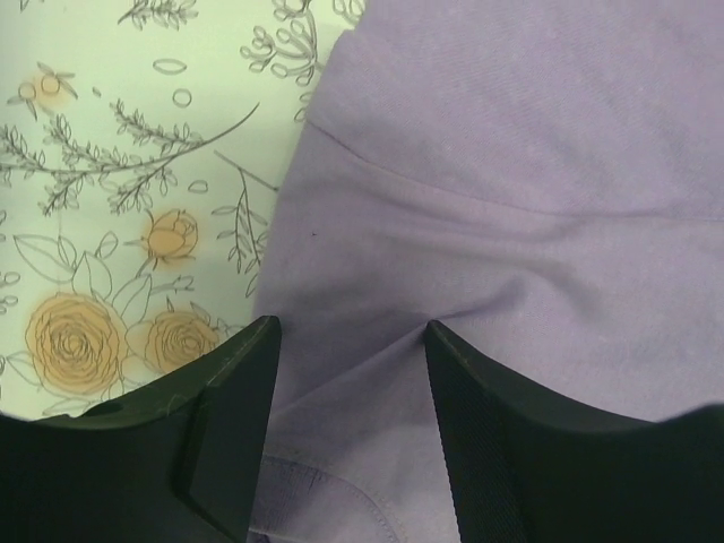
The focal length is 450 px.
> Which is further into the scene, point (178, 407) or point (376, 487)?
Point (376, 487)
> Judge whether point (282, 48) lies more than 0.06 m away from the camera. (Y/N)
Y
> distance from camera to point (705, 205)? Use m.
0.142 m
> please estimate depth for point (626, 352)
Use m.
0.149 m
